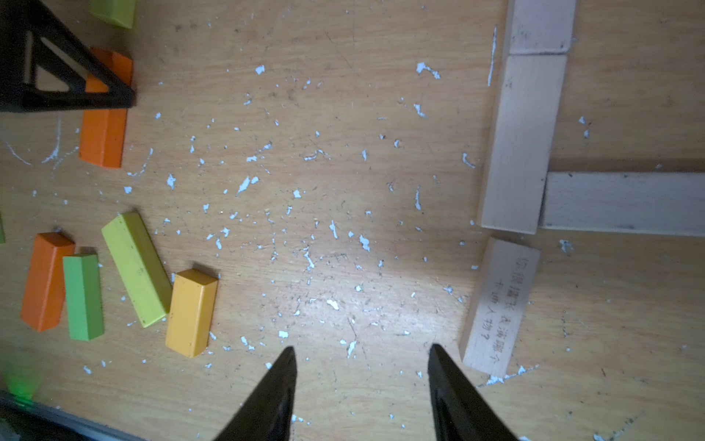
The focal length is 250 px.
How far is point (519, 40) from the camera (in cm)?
13.2
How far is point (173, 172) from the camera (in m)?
0.21
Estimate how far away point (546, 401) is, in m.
0.15
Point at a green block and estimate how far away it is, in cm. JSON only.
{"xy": [126, 235], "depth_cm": 20.8}
